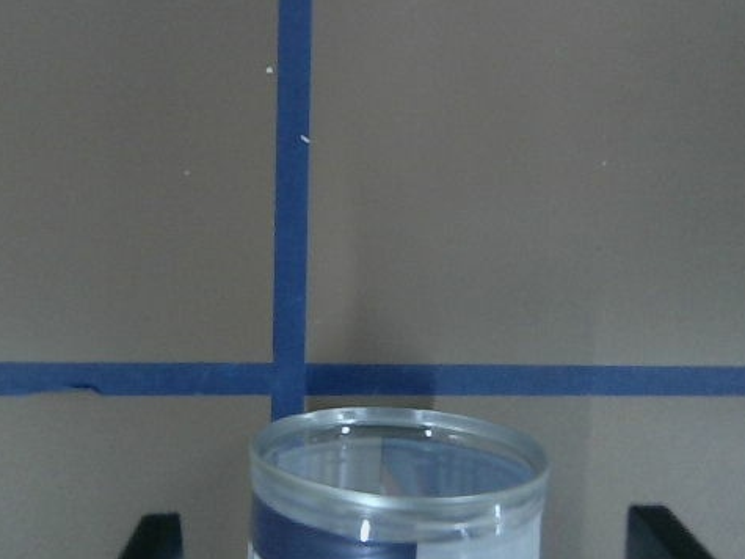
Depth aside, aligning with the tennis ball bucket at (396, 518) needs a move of 0.1 centimetres to the left and 0.6 centimetres up.
